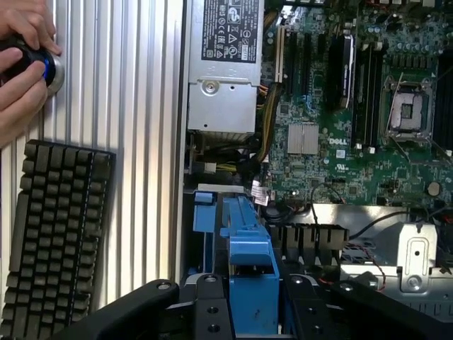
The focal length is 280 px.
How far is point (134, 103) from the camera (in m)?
0.42
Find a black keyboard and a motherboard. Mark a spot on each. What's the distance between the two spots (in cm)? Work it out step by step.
Black keyboard: pixel (60, 210), depth ≈ 39.0 cm
Motherboard: pixel (364, 122), depth ≈ 39.5 cm
Gap across the image ≈ 44.9 cm
Depth gap = 39.5 − 39.0 = 0.5 cm
Distance = √(gap across the image² + depth gap²) = √(44.9² + 0.5²) = 44.9 cm
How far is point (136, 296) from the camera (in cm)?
9.9
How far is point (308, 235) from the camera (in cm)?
34.1
